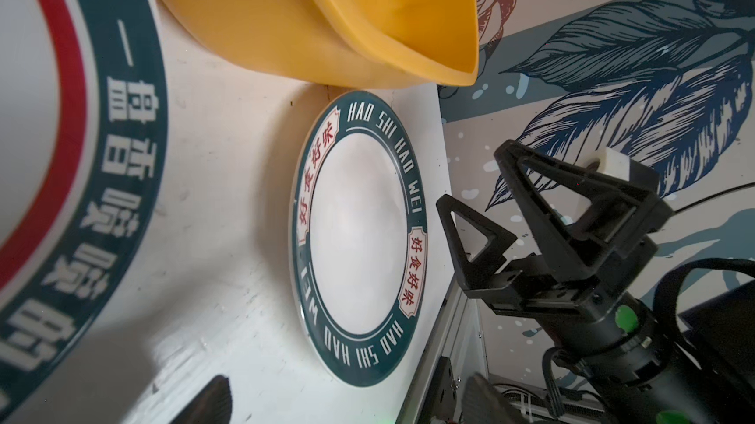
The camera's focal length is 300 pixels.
Input: Right or left: which way to slide the gripper toward the plate at pixel <357, 220>?
Output: right
Input: If the end effector travels 0.08 meters straight along where it's pointed, does it stop short of the plate at pixel <357, 220>? Yes or no?
Output: yes
